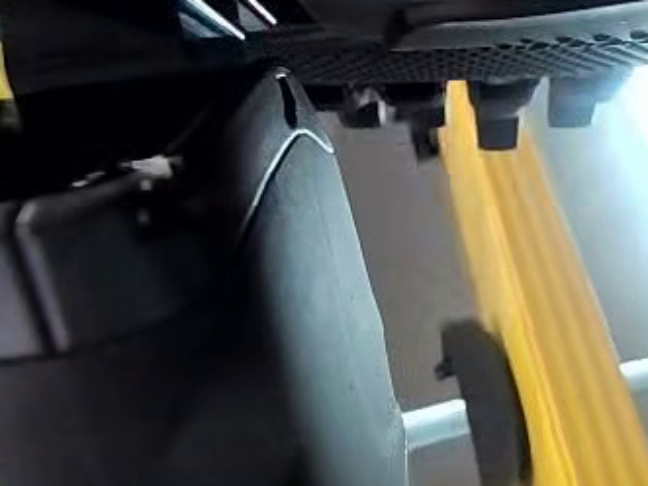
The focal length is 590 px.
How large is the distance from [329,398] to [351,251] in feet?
0.106

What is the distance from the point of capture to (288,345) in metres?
0.062

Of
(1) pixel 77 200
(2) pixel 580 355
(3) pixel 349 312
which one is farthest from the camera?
(2) pixel 580 355

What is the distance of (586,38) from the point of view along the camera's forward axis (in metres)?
0.067

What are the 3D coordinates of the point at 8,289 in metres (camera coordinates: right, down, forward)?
(-0.025, 0.003, 0.051)

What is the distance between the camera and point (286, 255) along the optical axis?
2.53 inches

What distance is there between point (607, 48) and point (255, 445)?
6.3 centimetres

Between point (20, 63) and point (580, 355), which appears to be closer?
point (20, 63)

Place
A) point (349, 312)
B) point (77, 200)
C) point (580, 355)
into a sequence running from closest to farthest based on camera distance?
1. point (77, 200)
2. point (349, 312)
3. point (580, 355)

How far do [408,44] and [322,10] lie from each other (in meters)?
0.011

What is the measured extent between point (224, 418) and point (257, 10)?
0.048 meters

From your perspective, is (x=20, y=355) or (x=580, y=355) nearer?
(x=20, y=355)

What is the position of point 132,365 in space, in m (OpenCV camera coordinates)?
(-0.017, 0.011, 0.056)

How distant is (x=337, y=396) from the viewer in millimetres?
72

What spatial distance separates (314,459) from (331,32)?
0.163 feet

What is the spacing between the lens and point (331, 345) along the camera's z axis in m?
0.071

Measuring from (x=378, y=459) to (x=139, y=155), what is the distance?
0.172 feet

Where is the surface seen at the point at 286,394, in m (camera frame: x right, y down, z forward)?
(-0.004, 0.015, 0.063)

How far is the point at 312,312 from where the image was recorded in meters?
0.068

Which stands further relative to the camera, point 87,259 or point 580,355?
point 580,355

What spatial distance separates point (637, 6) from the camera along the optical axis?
58 mm

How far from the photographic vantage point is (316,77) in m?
0.091

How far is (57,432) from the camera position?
0.185 feet
